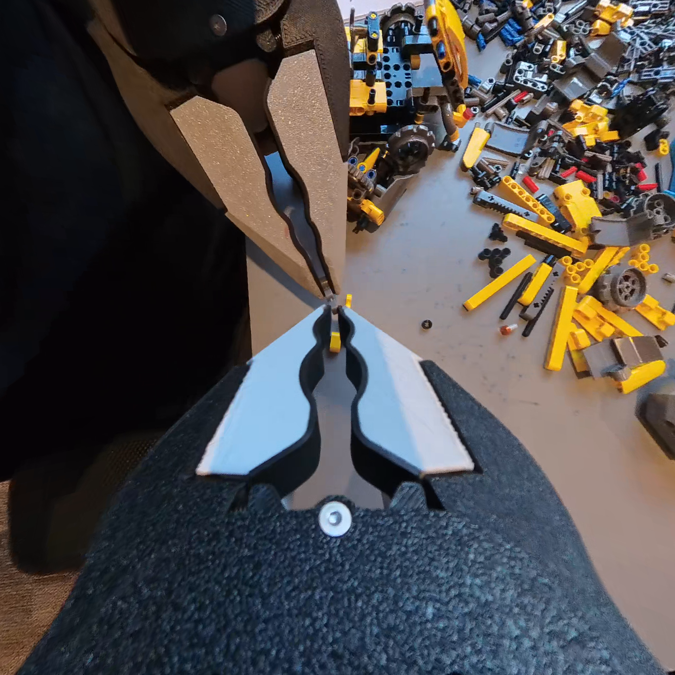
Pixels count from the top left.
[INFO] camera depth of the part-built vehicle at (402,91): 23 cm
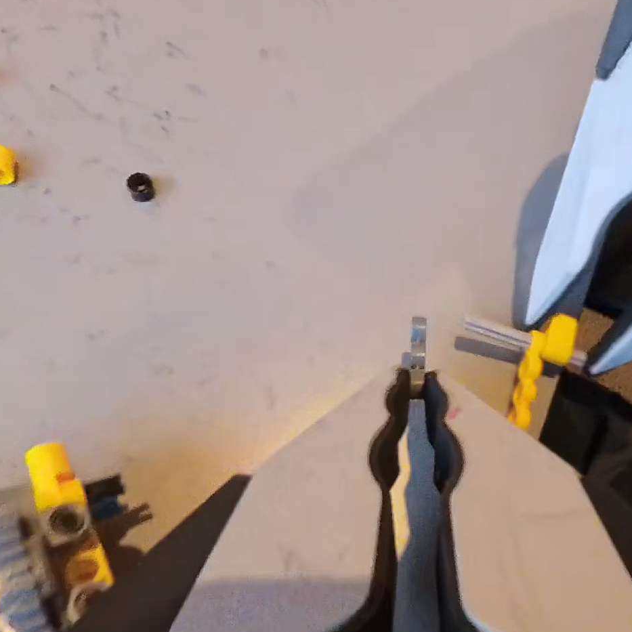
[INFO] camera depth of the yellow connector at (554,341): 15 cm
